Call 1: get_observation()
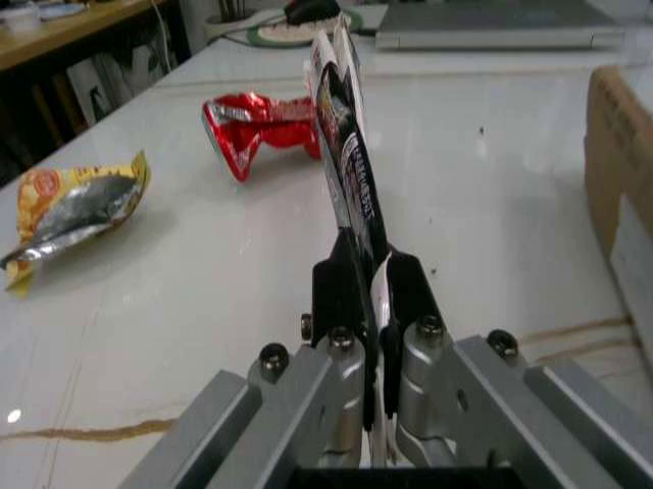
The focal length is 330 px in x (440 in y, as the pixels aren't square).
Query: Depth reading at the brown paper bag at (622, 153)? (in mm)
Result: 167mm
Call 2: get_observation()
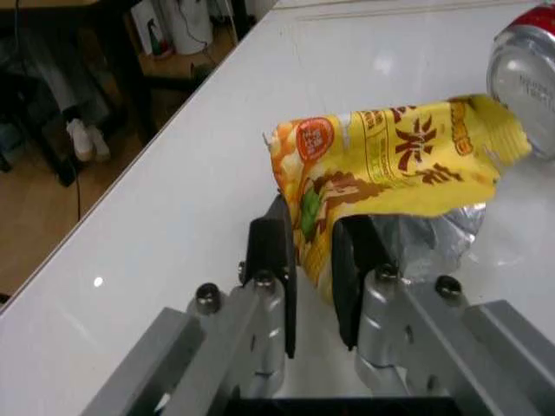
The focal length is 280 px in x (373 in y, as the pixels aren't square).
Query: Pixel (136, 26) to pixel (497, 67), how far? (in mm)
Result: 2870mm
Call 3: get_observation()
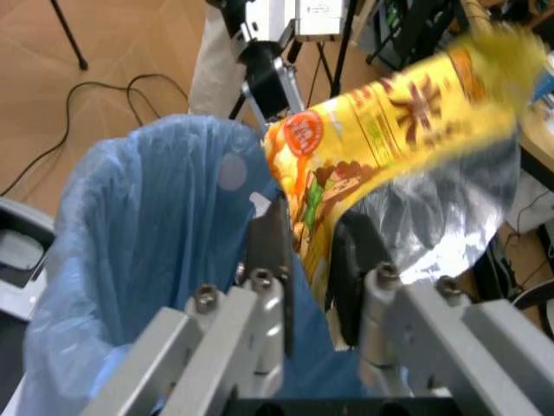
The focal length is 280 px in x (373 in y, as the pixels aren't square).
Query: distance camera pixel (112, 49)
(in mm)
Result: 1452mm
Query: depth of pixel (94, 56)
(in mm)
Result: 1394mm
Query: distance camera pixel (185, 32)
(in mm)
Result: 1652mm
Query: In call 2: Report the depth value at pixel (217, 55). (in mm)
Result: 2207mm
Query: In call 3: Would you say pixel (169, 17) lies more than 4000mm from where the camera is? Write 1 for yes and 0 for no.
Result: 0
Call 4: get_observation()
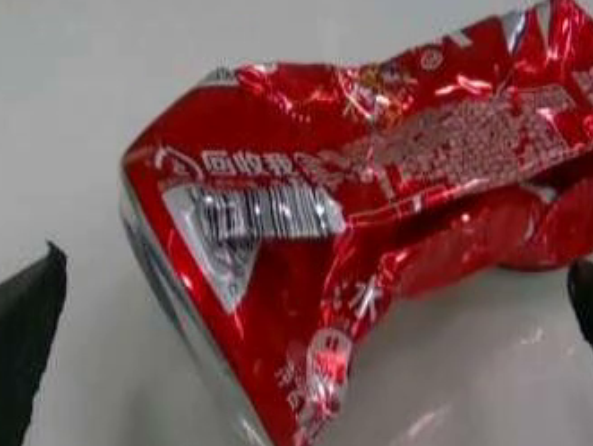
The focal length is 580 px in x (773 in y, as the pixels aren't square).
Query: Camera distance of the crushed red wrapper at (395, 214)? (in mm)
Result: 115mm
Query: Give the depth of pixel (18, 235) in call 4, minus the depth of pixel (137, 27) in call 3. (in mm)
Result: -1418mm
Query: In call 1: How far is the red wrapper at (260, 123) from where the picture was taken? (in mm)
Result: 263mm
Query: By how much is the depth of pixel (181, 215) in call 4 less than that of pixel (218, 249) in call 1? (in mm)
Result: 129mm
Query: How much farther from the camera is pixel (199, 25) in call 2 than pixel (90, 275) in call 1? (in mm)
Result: 2014mm
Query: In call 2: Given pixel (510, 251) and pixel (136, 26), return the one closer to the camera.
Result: pixel (510, 251)
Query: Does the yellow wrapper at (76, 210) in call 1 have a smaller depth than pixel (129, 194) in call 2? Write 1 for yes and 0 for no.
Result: 0
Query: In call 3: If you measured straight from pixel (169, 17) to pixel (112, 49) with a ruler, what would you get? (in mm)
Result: 368mm
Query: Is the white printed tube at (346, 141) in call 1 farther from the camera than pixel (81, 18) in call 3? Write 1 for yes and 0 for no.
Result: 0
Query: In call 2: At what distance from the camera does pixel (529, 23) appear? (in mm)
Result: 121mm
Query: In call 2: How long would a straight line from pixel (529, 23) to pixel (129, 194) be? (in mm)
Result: 218mm
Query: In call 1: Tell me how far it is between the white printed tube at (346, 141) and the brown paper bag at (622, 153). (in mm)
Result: 145mm
